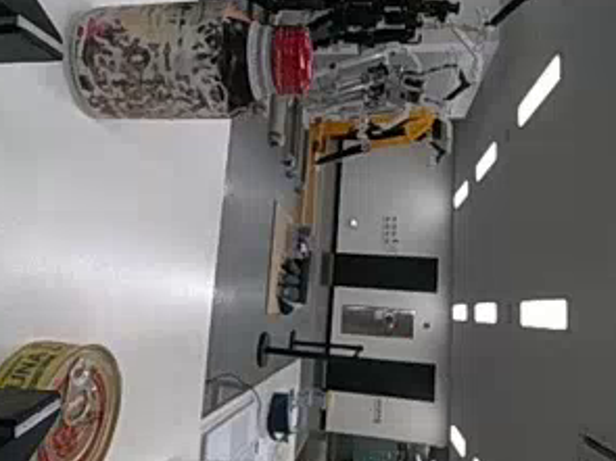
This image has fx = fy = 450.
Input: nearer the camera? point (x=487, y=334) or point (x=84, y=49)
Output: point (x=84, y=49)
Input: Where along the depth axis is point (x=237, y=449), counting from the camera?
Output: 1.00 meters
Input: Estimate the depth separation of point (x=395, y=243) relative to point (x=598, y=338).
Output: 6.70 meters
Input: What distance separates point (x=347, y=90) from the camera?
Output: 3.90 meters
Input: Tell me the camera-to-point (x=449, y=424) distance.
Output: 9.48 meters
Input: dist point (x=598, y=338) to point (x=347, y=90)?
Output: 2.80 meters
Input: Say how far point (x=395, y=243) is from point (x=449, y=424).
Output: 3.93 meters
